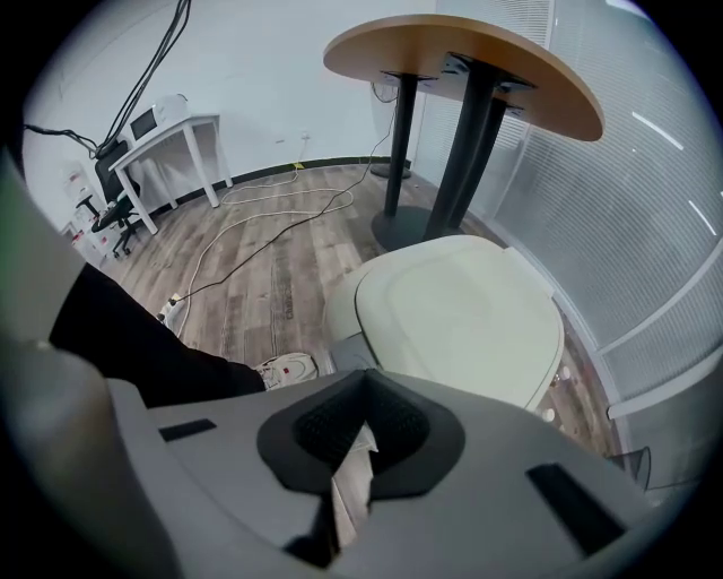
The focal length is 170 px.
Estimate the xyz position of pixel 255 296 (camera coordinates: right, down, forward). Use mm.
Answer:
(-425, 37, 601)

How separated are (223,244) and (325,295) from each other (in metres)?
0.738

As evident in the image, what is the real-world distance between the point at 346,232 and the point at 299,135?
134.9cm

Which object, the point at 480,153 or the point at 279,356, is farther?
the point at 480,153

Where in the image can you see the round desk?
(462, 55)

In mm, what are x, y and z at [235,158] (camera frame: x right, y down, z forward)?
(-1289, -1279, 1221)

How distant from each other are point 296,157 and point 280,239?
4.104ft

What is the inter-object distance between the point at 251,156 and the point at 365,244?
5.367 ft

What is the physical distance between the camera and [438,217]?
0.598 m

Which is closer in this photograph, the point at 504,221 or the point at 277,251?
the point at 277,251

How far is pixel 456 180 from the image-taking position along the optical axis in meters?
0.481

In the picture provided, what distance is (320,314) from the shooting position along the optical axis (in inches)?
22.40

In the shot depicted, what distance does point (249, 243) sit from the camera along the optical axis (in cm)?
79.6

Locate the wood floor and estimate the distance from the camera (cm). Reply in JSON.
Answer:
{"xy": [247, 270], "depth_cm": 68.1}

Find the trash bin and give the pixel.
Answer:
(340, 305)

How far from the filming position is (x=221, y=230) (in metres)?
0.884

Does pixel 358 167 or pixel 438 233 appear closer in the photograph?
pixel 438 233

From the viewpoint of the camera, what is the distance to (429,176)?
1414 mm

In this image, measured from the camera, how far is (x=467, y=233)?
0.937 m

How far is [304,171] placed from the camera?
1490 mm
